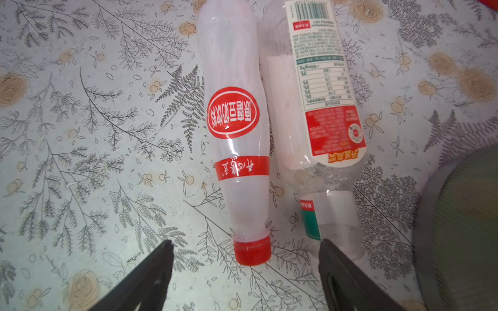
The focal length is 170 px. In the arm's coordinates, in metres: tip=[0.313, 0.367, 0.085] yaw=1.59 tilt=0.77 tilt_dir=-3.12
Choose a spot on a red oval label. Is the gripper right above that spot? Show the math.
Red oval label: at (232, 107)
Spot straight below the gripper: (244, 239)
Error right in the picture ~ -0.008 m
Error up in the picture ~ 0.087 m
Picture right, in the arm's axes = (cos(yaw), sin(yaw)) = (cos(1.59), sin(1.59)) = (-0.019, 1.000)
Picture up, in the arm's axes = (-sin(yaw), cos(yaw)) = (-1.000, -0.019)
Move = error right * picture right + error up * picture up = -0.008 * (-0.019, 1.000) + 0.087 * (-1.000, -0.019) = (-0.087, -0.010) m
Goal = tip + move = (0.313, 0.367) + (-0.087, -0.010) = (0.226, 0.357) m
Length of the move = sqrt((-0.087)**2 + (-0.010)**2) = 0.088 m
Lined up (within 0.02 m)? 0.088 >= 0.02, so no
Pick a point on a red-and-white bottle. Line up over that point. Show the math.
Red-and-white bottle: at (227, 39)
Spot straight below the gripper: (244, 239)
Error right in the picture ~ -0.013 m
Error up in the picture ~ 0.140 m
Picture right, in the arm's axes = (cos(yaw), sin(yaw)) = (cos(1.59), sin(1.59)) = (-0.019, 1.000)
Picture up, in the arm's axes = (-sin(yaw), cos(yaw)) = (-1.000, -0.019)
Move = error right * picture right + error up * picture up = -0.013 * (-0.019, 1.000) + 0.140 * (-1.000, -0.019) = (-0.140, -0.016) m
Goal = tip + move = (0.313, 0.367) + (-0.140, -0.016) = (0.173, 0.351) m
Length of the move = sqrt((-0.140)**2 + (-0.016)**2) = 0.141 m
Lined up before the move (within 0.02 m)? 0.141 >= 0.02, so no
